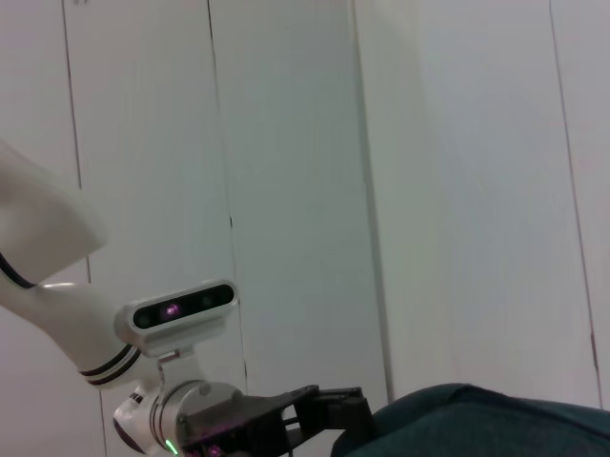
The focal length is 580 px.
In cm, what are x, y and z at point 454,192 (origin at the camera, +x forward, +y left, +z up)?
(94.9, -23.5, 6.3)

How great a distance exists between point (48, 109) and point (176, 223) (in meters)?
0.38

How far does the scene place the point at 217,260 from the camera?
1.35 metres

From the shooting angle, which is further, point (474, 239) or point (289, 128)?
point (289, 128)

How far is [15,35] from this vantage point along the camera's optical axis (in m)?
1.31

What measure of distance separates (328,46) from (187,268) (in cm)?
61.6

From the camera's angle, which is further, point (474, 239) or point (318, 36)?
point (318, 36)

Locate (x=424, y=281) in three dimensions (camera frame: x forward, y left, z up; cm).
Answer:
(110.7, -21.7, -9.7)

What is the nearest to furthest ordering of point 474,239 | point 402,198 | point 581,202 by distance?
point 581,202
point 474,239
point 402,198

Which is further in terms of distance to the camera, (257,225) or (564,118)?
(257,225)

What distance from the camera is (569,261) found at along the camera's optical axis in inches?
27.20

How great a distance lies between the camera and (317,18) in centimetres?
134.9

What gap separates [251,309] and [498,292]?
66.5 centimetres

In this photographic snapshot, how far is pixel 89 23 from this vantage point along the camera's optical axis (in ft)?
4.32

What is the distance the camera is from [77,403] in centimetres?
157.7

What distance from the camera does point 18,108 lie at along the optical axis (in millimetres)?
1309

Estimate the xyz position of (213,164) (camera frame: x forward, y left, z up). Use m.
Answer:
(1.342, 0.229, 0.155)

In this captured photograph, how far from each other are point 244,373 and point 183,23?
83.1 cm

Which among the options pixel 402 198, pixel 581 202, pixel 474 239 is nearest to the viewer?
pixel 581 202

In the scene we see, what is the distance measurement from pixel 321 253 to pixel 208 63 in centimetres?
51.3

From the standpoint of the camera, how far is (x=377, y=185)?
1.32 m

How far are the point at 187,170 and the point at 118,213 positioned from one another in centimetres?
18.7

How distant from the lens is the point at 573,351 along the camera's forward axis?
70.2 centimetres
